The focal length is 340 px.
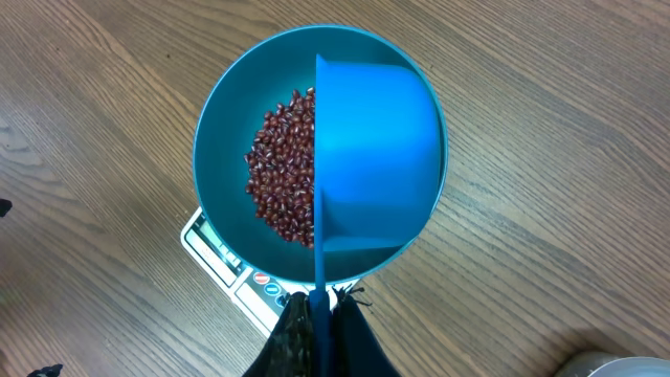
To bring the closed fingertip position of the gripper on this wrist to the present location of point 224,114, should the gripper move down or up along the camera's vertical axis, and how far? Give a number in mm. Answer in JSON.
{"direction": "up", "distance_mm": 88}

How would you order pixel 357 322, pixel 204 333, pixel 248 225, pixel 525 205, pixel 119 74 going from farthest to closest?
pixel 119 74, pixel 204 333, pixel 525 205, pixel 248 225, pixel 357 322

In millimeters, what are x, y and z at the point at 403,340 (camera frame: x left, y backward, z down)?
(-62, -293, 133)

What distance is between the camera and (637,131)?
270mm

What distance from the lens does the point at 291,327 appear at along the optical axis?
0.231 ft

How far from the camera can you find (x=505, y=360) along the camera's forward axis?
27.6cm

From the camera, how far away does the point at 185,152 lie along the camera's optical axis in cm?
35.0

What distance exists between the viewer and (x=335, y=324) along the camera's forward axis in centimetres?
7.6

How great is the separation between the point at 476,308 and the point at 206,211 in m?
0.230

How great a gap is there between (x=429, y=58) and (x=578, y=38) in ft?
0.400

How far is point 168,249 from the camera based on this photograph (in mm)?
346

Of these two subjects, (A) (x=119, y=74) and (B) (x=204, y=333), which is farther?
(A) (x=119, y=74)

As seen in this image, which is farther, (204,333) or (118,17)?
(118,17)

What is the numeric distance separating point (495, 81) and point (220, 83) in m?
0.229

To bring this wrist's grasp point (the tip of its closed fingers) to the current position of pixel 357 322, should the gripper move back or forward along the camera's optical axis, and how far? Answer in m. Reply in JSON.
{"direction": "back", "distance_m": 0.022}

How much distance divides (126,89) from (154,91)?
3.6 cm

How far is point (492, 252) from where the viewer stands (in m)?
0.285

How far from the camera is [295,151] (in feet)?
0.874

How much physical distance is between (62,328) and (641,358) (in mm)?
507

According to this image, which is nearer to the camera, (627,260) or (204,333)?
(627,260)

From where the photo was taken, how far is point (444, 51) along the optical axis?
305 mm

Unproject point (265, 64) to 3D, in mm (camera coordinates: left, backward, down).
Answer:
(48, -243, -88)

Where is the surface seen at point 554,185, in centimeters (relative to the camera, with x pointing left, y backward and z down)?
(-18.4, -27.9, -0.1)

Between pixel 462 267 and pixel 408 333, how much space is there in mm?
73

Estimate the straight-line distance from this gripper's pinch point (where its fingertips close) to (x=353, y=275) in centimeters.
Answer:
11.2

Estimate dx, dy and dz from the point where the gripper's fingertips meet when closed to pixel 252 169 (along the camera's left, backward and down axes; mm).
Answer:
(64, -181, -49)

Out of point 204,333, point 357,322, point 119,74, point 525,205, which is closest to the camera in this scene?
point 357,322
